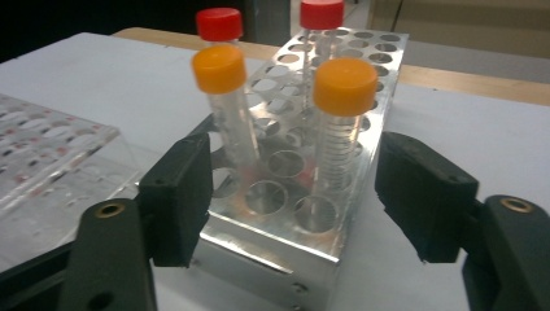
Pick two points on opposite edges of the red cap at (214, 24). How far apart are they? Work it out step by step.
Real size ≈ 2.1 cm
Edges: (197, 24), (241, 24)
Size in the image = 241 − 197 = 44 px
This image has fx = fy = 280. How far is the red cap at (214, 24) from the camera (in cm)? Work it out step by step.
Distance = focal length × real size ÷ size in the image = 280 × 2.1 ÷ 44 = 13.4 cm
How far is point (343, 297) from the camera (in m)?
0.165
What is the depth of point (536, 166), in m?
0.236
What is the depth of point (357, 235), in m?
0.194
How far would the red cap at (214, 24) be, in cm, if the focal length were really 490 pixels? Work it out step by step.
Distance = focal length × real size ÷ size in the image = 490 × 2.1 ÷ 44 = 23.4 cm
